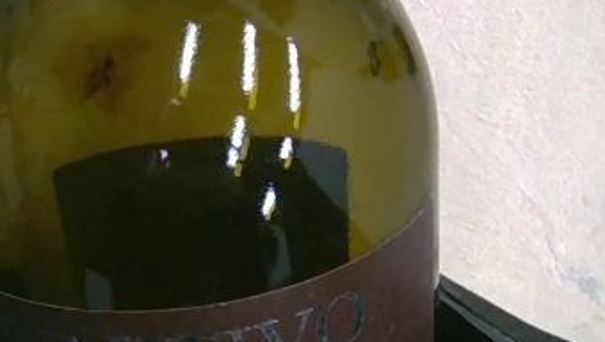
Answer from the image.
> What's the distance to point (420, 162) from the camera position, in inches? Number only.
3.9
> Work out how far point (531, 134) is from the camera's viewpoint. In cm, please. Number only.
26.6
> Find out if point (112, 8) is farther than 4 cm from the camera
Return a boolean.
True
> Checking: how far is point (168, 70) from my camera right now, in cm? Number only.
8.1
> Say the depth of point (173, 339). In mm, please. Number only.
85
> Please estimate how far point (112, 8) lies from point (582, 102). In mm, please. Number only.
227
